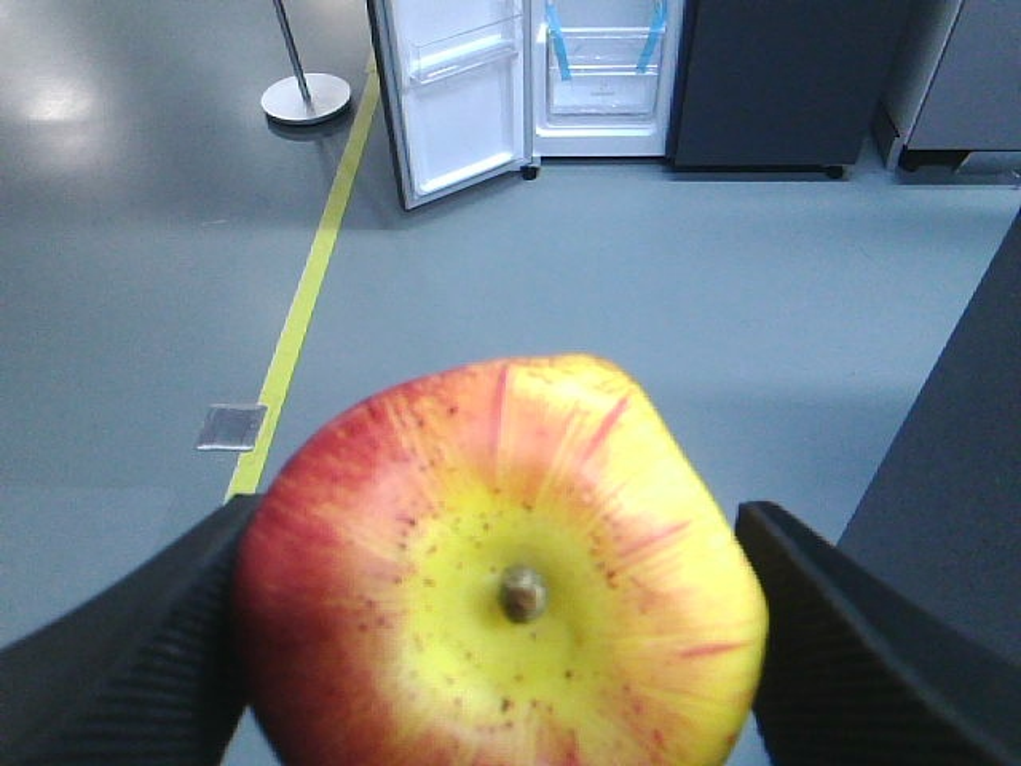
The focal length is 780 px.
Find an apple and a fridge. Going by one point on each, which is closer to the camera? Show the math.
Apple: at (490, 573), depth ~ 10.0 cm
Fridge: at (498, 86), depth ~ 189.5 cm
Comparison: 10.0 < 189.5
Closer to the camera: apple
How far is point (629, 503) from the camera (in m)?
0.098
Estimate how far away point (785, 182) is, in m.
2.078
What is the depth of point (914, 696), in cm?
7.1
